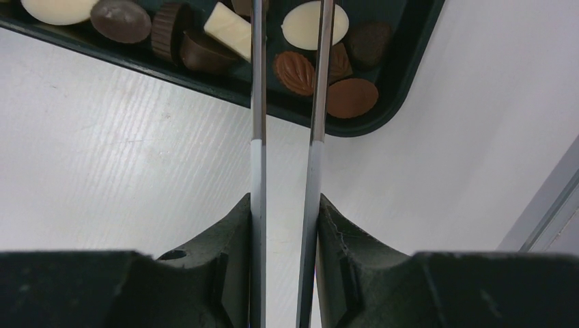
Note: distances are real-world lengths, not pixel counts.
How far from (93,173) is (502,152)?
301 millimetres

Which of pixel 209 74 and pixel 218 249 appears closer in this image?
pixel 218 249

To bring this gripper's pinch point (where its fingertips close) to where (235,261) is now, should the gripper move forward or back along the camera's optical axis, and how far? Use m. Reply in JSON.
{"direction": "back", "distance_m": 0.055}

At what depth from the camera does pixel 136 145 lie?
0.207 m

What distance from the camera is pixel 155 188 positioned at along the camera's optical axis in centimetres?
21.5

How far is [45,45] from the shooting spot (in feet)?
0.624

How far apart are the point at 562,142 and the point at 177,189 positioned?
289 mm

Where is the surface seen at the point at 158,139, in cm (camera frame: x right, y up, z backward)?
(-9.1, 1.8, -20.7)

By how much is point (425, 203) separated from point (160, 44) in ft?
0.702

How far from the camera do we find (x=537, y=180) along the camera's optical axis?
0.226m

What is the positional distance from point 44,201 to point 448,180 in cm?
30.1

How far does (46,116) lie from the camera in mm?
200

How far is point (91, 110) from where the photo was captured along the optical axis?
20.1cm

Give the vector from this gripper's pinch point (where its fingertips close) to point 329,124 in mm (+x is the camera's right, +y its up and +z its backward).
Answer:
(28, 42, -38)

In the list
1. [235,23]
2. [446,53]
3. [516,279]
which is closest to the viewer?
[516,279]

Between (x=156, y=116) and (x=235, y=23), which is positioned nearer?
(x=235, y=23)

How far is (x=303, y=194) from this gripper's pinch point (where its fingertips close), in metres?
0.072

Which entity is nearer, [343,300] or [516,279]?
[516,279]

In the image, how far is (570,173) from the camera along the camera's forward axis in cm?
23.3

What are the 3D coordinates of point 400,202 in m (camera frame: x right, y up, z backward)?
(0.086, -0.029, -0.225)

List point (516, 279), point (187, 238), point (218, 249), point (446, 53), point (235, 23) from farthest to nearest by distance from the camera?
point (187, 238), point (446, 53), point (235, 23), point (218, 249), point (516, 279)

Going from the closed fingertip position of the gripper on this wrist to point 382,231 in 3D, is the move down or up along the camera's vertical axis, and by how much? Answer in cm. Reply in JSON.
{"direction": "down", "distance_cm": 3.5}

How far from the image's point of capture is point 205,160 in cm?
21.2

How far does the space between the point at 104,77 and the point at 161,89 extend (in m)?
0.038

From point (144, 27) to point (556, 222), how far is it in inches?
13.76

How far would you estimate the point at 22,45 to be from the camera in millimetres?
190

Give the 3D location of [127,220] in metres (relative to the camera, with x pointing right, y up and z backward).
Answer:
(-0.120, -0.041, -0.220)
